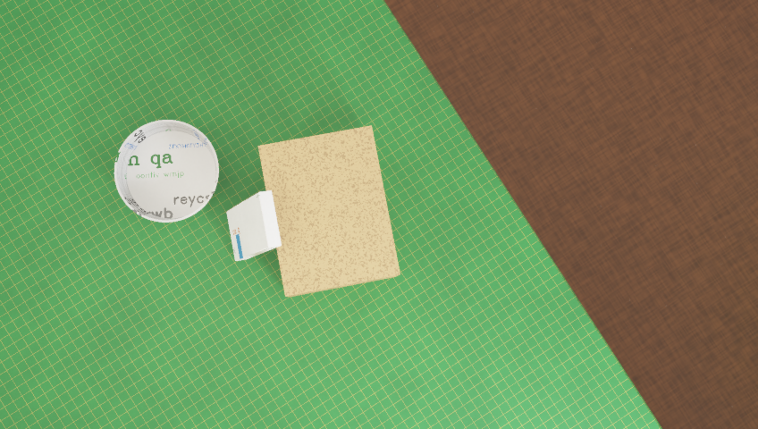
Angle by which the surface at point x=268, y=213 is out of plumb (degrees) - 67°
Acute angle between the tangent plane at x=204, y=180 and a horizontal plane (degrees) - 0°
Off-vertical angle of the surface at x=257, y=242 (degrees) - 23°
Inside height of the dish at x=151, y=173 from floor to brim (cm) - 2.3cm
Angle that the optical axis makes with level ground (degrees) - 84°
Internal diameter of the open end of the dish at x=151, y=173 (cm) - 8.7cm
